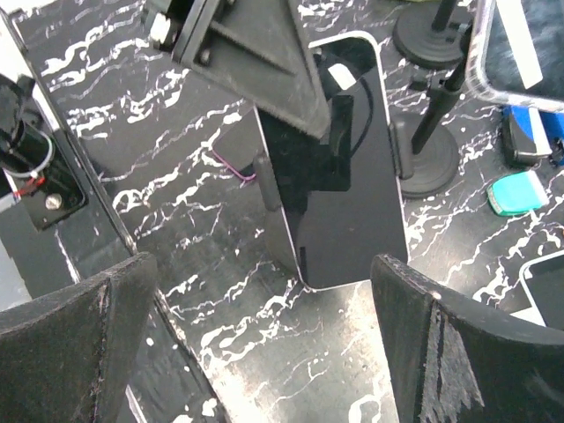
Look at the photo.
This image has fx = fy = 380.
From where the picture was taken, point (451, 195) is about 44.7 cm away.
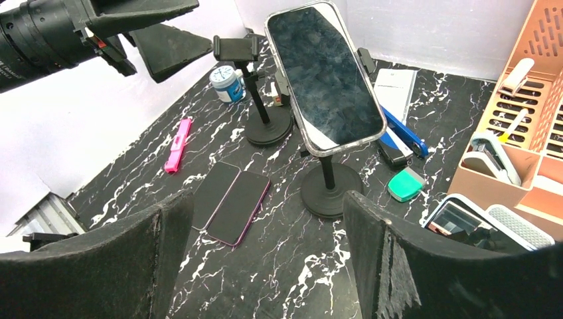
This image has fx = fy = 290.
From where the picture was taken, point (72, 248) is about 7.2 cm away.
